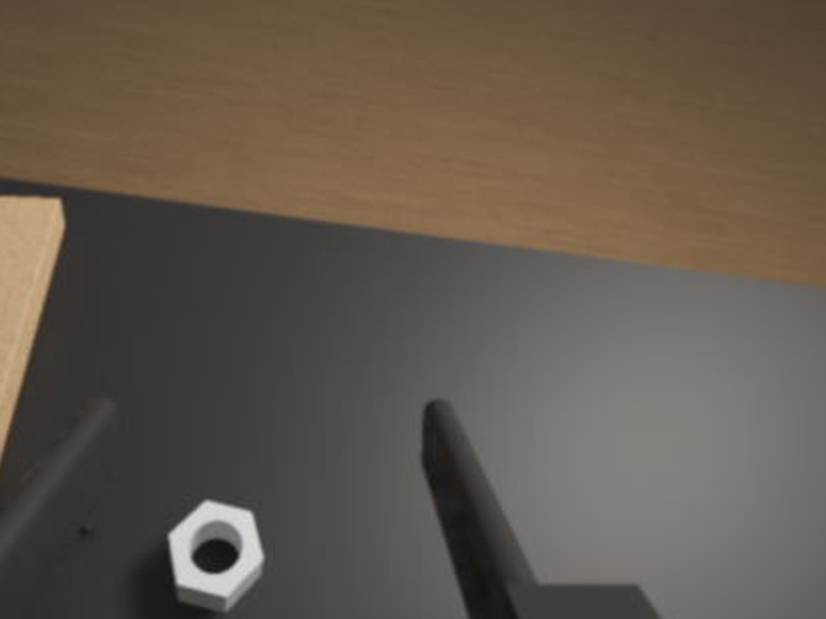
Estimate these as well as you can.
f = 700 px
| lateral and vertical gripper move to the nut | left: 35 millimeters; down: 91 millimeters |
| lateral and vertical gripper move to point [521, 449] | right: 107 millimeters; down: 85 millimeters |
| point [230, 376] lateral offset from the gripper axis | left: 34 millimeters |
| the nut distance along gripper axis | 116 millimeters |
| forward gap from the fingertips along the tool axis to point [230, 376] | 185 millimeters |
